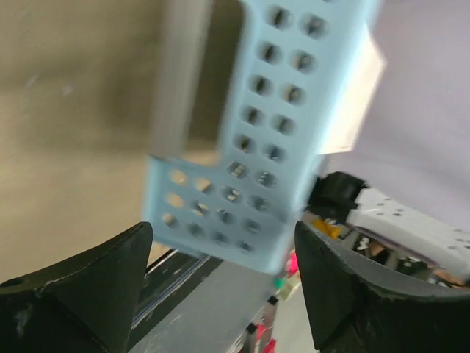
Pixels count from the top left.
How far in the gripper's pointing direction does the light blue plastic basket seen at (x=301, y=44) lie beyond the fingertips?

Approx. 0.054 m.

Compared with the jaws, is the light blue plastic basket seen at (x=301, y=44) on the left or the right?

Right.

